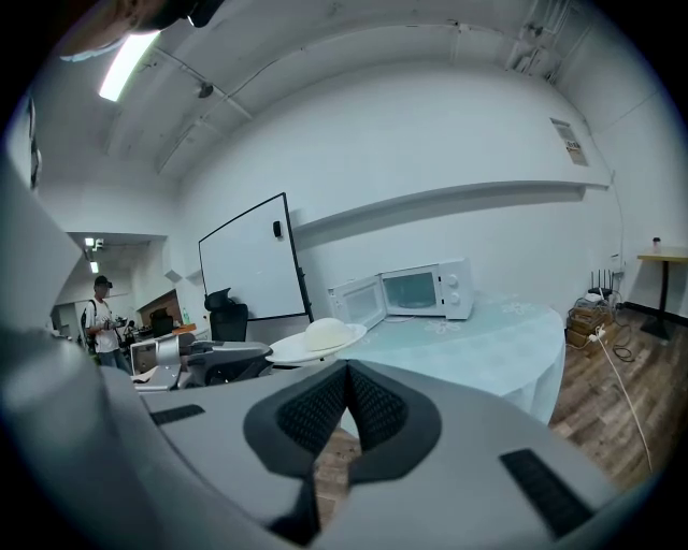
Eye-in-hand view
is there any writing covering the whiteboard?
no, the whiteboard looks blank.

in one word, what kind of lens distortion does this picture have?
fisheye

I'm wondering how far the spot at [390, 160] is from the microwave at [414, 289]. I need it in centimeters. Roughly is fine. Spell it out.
ninety-five centimetres

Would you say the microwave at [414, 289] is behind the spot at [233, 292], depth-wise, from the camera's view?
no

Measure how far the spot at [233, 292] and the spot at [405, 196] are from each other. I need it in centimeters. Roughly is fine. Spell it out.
one hundred sixty-four centimetres

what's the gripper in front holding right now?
nothing, it looks empty

